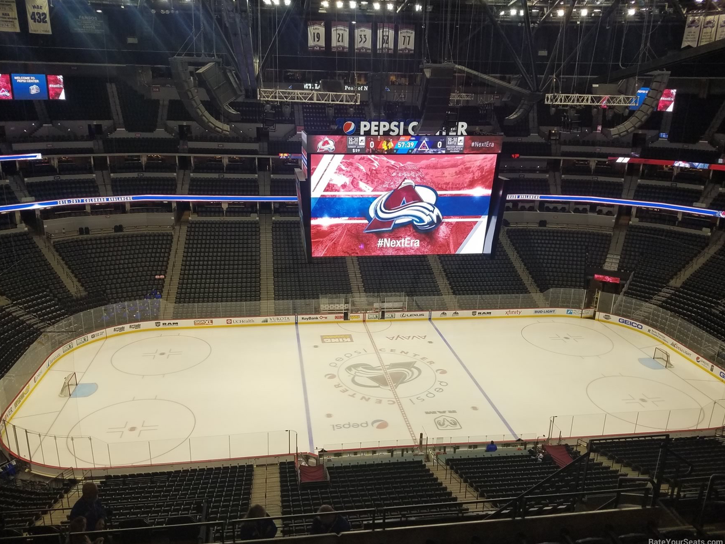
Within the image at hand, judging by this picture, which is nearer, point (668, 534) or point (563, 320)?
point (668, 534)

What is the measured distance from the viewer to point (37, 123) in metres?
32.7

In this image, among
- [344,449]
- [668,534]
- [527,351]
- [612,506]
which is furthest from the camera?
[527,351]

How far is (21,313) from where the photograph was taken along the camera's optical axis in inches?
921

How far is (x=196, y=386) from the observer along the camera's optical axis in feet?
68.0

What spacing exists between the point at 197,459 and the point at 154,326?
1185 centimetres

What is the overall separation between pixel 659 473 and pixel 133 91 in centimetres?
3729

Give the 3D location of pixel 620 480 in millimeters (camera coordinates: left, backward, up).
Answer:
(-3655, -7679, -2954)

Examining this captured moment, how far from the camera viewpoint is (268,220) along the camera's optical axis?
3454 cm

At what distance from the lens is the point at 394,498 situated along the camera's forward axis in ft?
41.3

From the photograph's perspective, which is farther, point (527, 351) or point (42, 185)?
point (42, 185)

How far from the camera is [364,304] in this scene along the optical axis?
28569 mm

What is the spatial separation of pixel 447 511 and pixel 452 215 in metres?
14.6

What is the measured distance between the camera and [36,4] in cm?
2875

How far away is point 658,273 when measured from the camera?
30.3 m

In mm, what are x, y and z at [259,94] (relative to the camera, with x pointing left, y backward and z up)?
(3715, -19591, 6419)

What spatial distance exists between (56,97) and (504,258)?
28353 mm

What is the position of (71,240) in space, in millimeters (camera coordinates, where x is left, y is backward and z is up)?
(16137, -29930, 1759)

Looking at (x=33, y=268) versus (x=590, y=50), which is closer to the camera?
(x=33, y=268)

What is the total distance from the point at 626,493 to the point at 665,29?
3271 centimetres

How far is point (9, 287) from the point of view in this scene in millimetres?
24493

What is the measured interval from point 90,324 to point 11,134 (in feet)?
50.6

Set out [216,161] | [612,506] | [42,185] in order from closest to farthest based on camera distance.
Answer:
[612,506]
[42,185]
[216,161]
